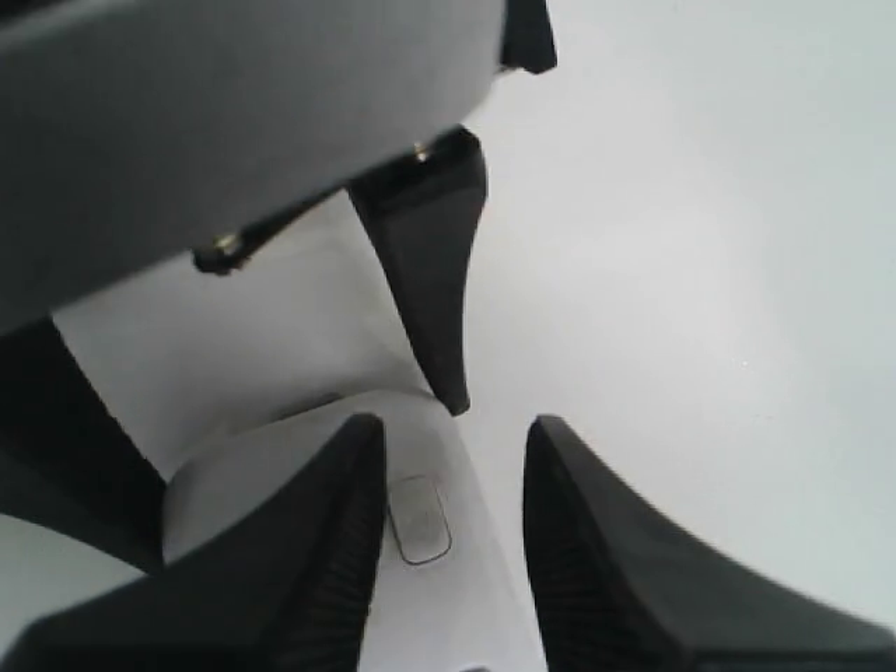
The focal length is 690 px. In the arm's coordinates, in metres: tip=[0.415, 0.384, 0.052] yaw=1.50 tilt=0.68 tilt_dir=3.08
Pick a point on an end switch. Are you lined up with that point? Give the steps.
End switch: pixel (420, 518)
Going straight down, the gripper lands at: (451, 507)
Error right in the picture ≈ -0.007 m
Error up in the picture ≈ -0.002 m
Picture right, in the arm's axes = (cos(yaw), sin(yaw)) = (cos(1.50), sin(1.50)) = (0.071, 0.997)
Picture up, in the arm's axes = (-sin(yaw), cos(yaw)) = (-0.997, 0.071)
Move = error right * picture right + error up * picture up = -0.007 * (0.071, 0.997) + (-0.002) * (-0.997, 0.071) = (0.001, -0.007) m
Goal = tip + move = (0.415, 0.384) + (0.001, -0.007) = (0.416, 0.377) m
Distance to move = sqrt(0.001^2 + (-0.007)^2) = 0.007 m
Lined up (within 0.02 m)? 0.007 < 0.02, so yes
